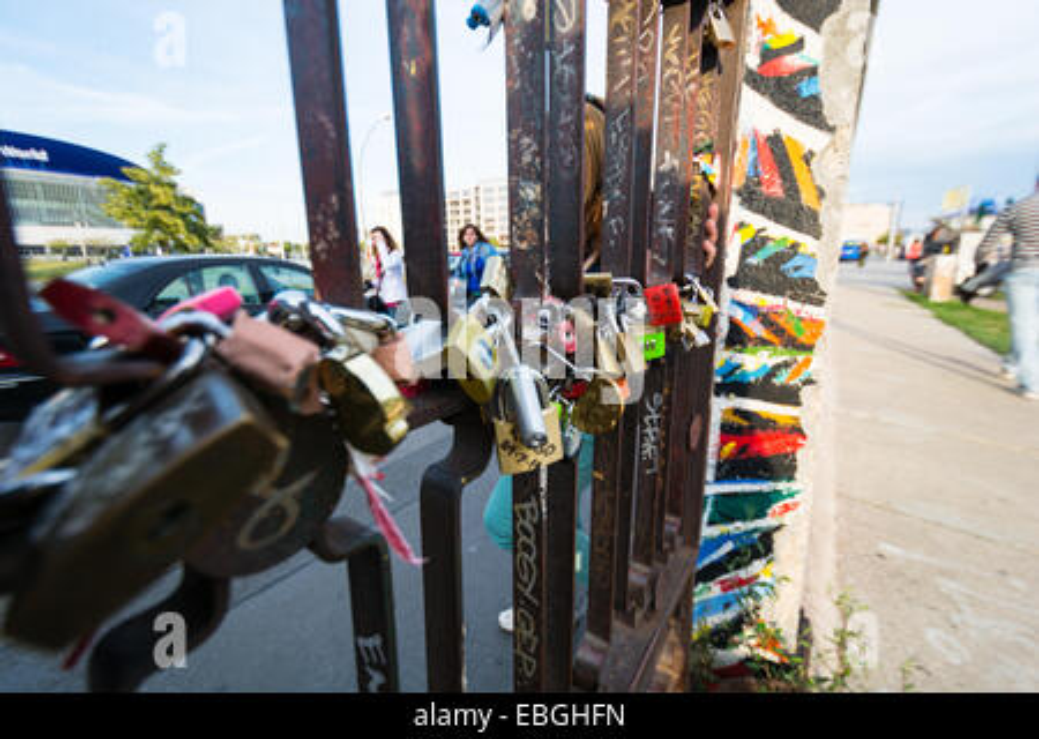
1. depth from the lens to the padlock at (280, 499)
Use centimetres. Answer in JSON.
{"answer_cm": 24.1}
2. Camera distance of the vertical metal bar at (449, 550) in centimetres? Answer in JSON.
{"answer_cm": 32.8}
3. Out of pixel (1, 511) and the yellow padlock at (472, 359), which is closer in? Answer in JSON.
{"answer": "pixel (1, 511)"}
